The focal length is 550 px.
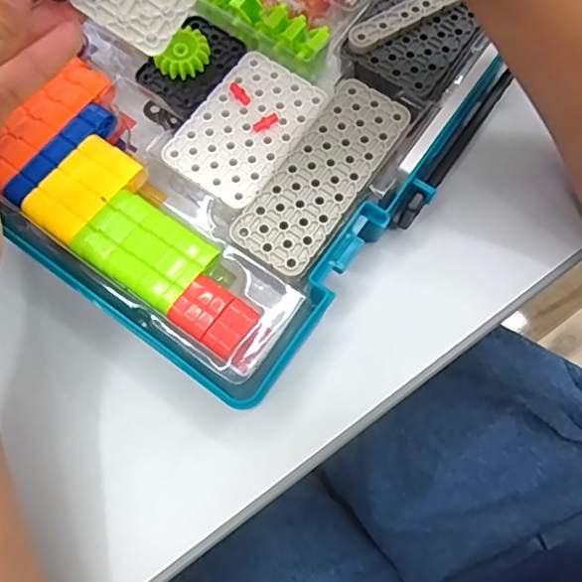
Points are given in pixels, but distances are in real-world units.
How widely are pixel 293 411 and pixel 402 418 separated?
153 mm

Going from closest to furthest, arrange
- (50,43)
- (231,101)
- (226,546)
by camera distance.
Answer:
(50,43) < (231,101) < (226,546)

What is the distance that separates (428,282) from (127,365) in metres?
0.154

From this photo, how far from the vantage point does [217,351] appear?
232mm

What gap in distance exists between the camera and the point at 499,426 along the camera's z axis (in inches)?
14.87

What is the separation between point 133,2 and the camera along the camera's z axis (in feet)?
0.698

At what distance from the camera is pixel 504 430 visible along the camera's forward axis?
1.236 feet

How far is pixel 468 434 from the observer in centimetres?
38.0

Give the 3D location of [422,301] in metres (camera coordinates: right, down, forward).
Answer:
(0.066, 0.005, 0.276)

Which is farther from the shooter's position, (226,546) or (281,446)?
(226,546)

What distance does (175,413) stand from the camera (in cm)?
26.4

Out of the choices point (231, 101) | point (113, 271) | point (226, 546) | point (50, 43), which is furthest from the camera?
point (226, 546)

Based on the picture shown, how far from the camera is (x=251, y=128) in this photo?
26.5 cm

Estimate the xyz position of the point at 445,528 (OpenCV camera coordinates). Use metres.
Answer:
(0.103, 0.159, 0.369)

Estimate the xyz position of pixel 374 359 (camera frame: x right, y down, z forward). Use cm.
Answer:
(4.1, 3.3, 27.0)

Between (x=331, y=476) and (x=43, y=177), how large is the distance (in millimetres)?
320

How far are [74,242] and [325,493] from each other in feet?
0.973

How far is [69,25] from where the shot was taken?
0.690 ft

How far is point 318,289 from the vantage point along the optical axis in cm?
24.0

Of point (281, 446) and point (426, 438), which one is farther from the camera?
point (426, 438)

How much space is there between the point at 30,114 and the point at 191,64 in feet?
0.259

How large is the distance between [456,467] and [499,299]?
156 millimetres

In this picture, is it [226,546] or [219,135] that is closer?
[219,135]
